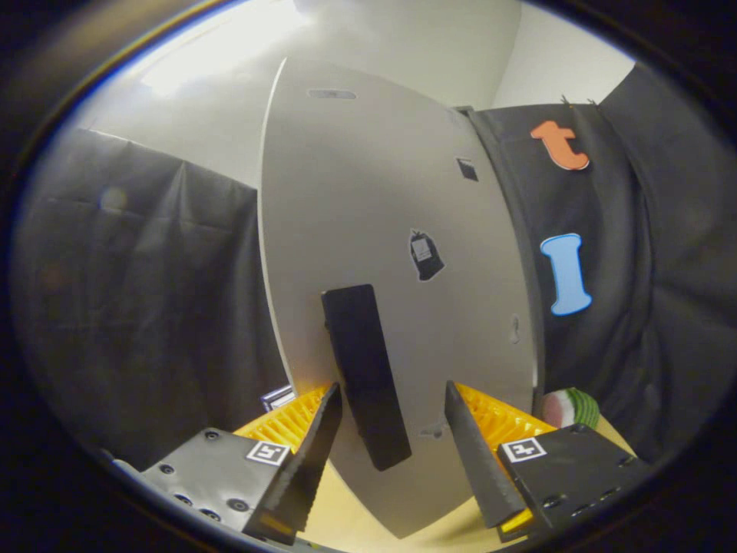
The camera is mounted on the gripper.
How far is point (524, 137) from where the picture was taken?
72cm
Tell me the distance from the viewpoint to point (556, 132).
62cm
Now determine: point (223, 435) or point (546, 301), which is farther from the camera?
point (546, 301)
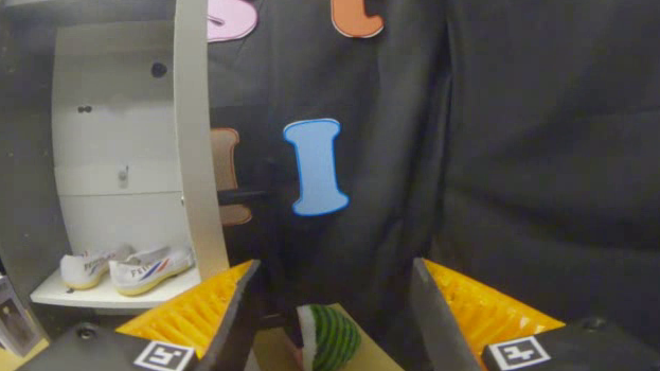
How far is point (328, 181) from where the picture was taken?
103cm
Tell me the distance from the viewpoint to point (395, 85).
97cm
Now determine: point (121, 280) or point (342, 108), which is farther from the camera?
point (342, 108)
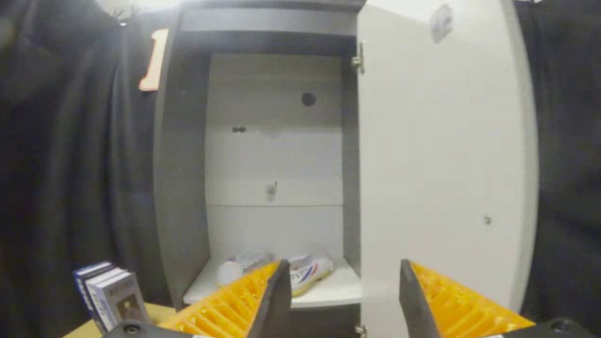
How far is point (580, 195) from where the picture was taken?
65cm
Tell me the distance from the viewpoint to point (149, 214).
121cm
Now determine: point (146, 137) or point (520, 24), which is farther from the camera?
point (146, 137)
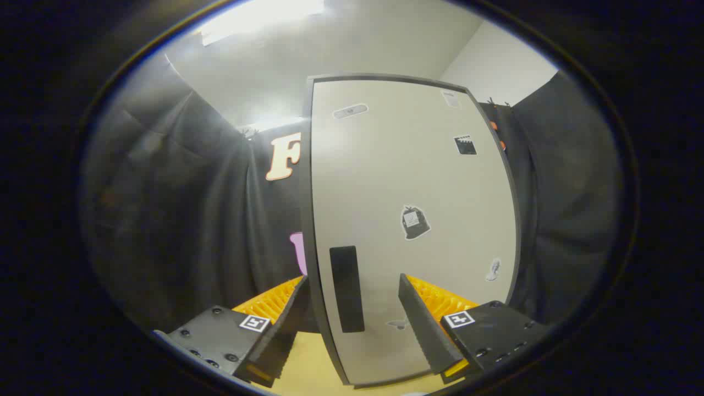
How far is point (461, 126) from where the picture was taken?
25cm
Tell me the distance from the viewpoint to point (419, 175).
23cm
Now determine: point (270, 128) or point (390, 159), which is farther from the camera?
point (270, 128)
